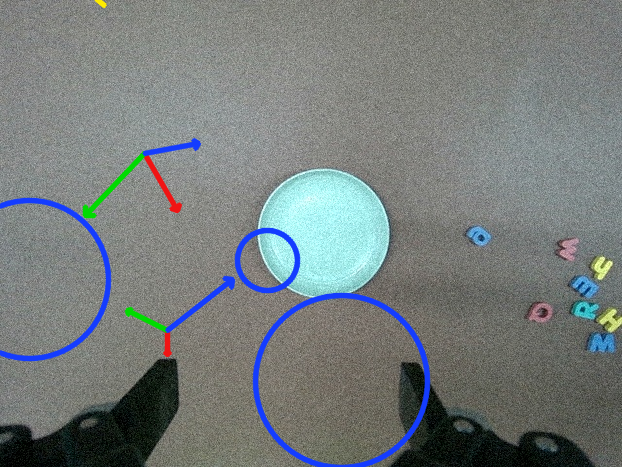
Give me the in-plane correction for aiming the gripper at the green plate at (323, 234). right: 0.024 m and up: 0.028 m
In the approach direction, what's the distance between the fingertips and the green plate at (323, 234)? 0.435 m
